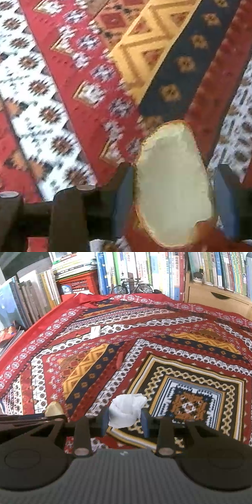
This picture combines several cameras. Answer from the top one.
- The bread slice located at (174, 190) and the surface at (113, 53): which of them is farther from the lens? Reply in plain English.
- Measured from the camera, the farther of the bread slice located at (174, 190) and the surface at (113, 53) is the surface at (113, 53).
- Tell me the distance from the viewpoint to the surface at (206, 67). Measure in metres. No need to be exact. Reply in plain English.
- From the viewpoint of this photo, the surface at (206, 67) is 0.26 m away.
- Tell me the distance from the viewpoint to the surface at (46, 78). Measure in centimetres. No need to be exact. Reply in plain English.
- In this image, the depth of the surface at (46, 78) is roughly 25 cm.
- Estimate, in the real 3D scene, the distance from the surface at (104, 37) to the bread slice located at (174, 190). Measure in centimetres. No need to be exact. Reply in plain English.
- The actual distance between the surface at (104, 37) and the bread slice located at (174, 190) is close to 15 cm.
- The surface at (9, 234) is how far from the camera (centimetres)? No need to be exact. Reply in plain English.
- The distance from the camera to the surface at (9, 234) is 8 cm.
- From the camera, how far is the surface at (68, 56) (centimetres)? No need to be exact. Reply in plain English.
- The surface at (68, 56) has a depth from the camera of 26 cm.
